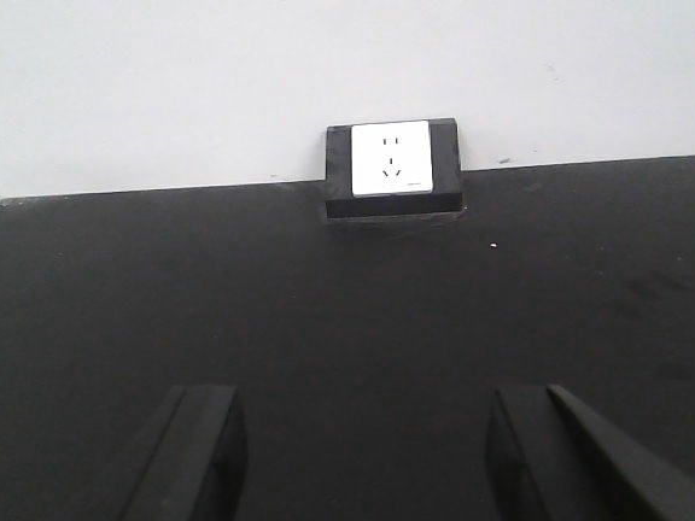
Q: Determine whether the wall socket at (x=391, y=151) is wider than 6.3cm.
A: Yes
